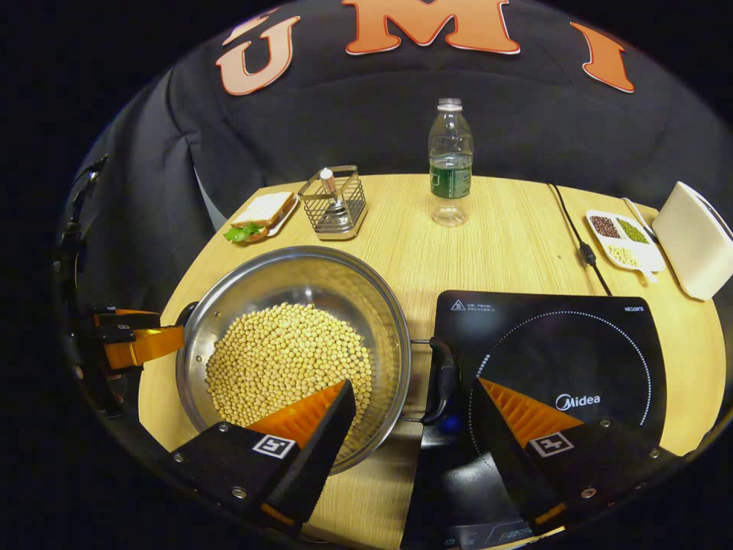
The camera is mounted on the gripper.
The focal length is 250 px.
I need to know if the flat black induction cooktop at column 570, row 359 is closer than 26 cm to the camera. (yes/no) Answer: Yes.
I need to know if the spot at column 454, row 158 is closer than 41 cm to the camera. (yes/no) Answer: Yes.
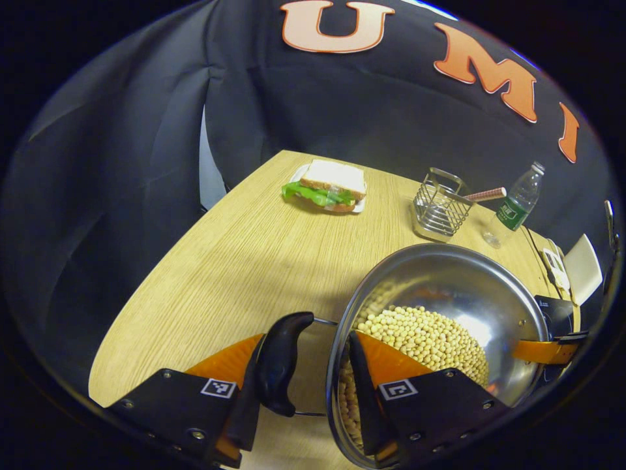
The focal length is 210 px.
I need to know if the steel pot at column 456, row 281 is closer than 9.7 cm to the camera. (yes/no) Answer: No.
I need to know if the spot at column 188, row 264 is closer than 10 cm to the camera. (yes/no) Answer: No.
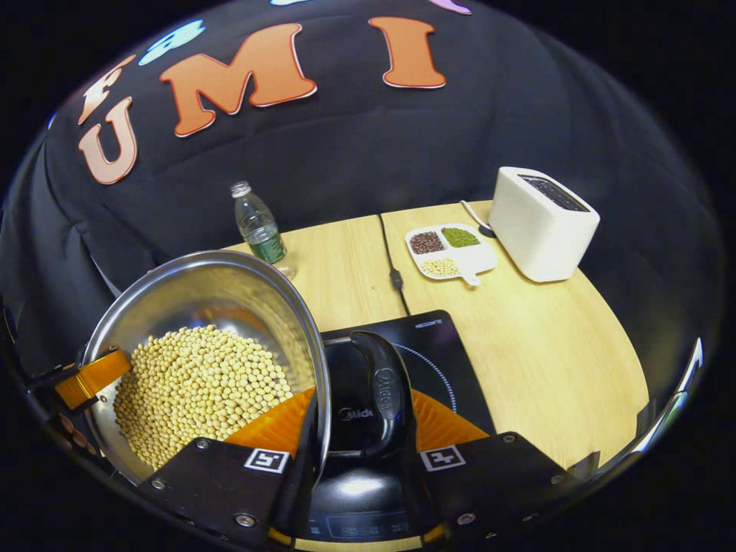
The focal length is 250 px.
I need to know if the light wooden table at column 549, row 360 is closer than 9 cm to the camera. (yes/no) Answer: No.
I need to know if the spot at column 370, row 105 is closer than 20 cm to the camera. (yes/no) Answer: No.
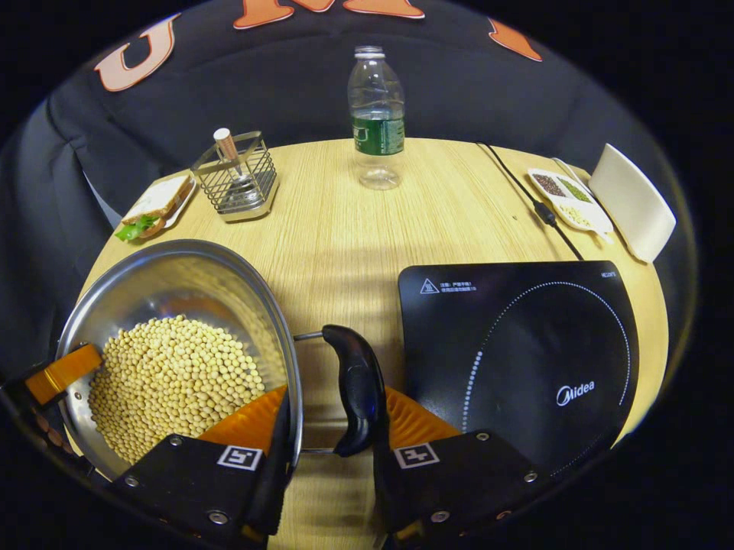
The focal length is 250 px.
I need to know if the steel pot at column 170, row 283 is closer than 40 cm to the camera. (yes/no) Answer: Yes.
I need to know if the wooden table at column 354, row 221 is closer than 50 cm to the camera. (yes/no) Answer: Yes.
